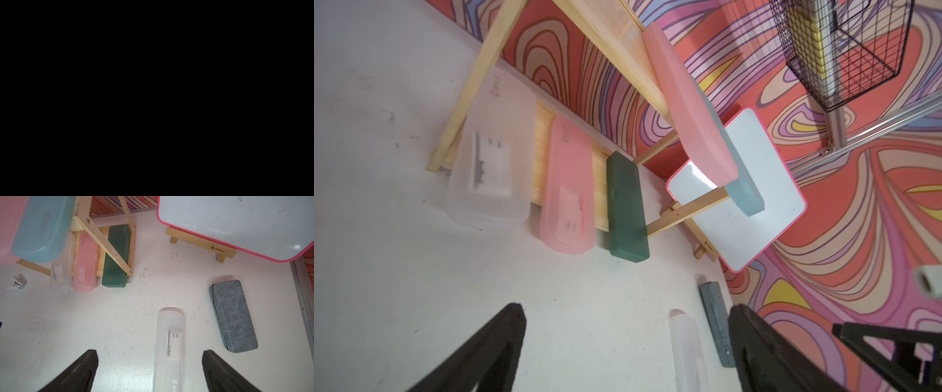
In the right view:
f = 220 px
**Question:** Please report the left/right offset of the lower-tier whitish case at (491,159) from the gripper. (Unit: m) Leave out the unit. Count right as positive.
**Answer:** -0.149

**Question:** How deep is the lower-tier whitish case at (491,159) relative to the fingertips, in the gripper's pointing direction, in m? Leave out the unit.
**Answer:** 0.164

